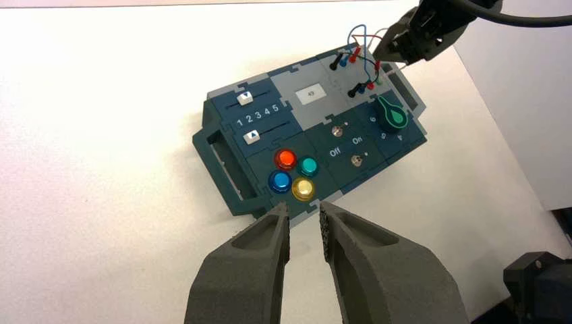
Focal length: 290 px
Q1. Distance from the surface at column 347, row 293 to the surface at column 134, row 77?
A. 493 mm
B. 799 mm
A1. A. 493 mm

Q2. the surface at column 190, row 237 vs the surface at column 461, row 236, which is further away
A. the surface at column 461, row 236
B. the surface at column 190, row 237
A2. A. the surface at column 461, row 236

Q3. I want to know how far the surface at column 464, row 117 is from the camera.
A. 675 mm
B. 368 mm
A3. A. 675 mm

